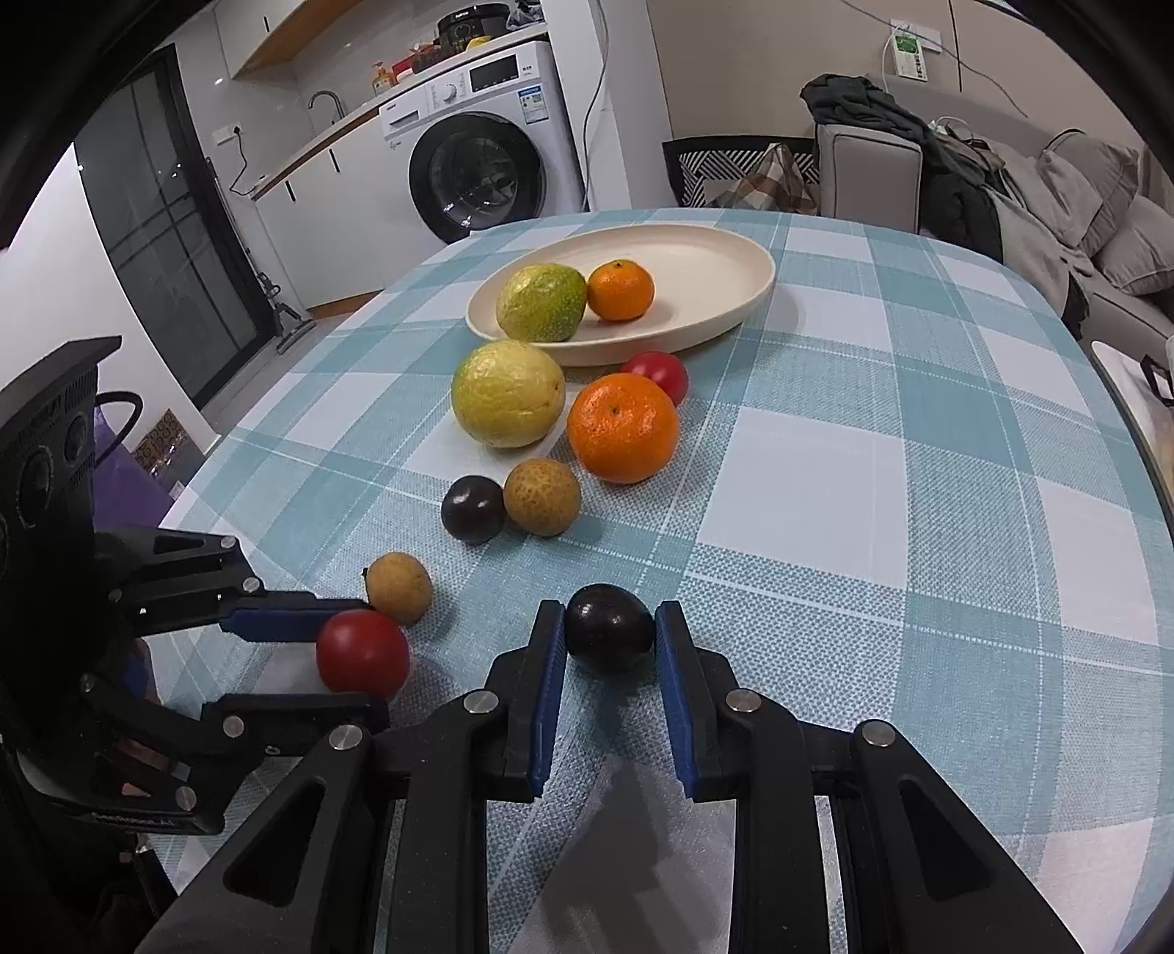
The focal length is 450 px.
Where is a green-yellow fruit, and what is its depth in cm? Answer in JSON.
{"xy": [541, 303], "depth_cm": 21.5}
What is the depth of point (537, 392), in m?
0.174
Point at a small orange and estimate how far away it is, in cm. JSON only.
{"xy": [621, 290], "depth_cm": 23.2}
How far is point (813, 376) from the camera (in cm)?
19.9
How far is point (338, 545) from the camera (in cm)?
18.7
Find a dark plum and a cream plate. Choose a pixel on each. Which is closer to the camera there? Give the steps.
Dark plum: at (472, 508), depth ≈ 15.8 cm
Cream plate: at (698, 265), depth ≈ 28.6 cm
Compare the depths: 15.8 < 28.6
Closer to the camera: dark plum
